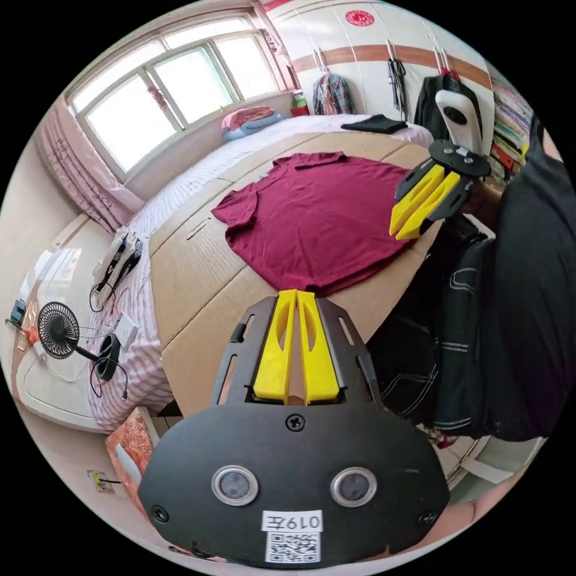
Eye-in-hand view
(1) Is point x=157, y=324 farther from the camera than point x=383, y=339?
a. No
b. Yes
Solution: b. Yes
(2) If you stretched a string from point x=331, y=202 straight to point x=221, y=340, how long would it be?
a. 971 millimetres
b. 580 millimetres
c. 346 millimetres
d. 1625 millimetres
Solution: b. 580 millimetres
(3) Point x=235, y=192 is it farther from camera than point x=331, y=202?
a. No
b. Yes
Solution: b. Yes
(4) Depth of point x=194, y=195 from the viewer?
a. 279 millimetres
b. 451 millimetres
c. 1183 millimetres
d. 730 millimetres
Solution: c. 1183 millimetres
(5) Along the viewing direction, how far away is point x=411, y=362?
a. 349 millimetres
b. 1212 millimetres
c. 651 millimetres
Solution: a. 349 millimetres
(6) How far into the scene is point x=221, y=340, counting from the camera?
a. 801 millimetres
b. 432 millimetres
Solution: b. 432 millimetres
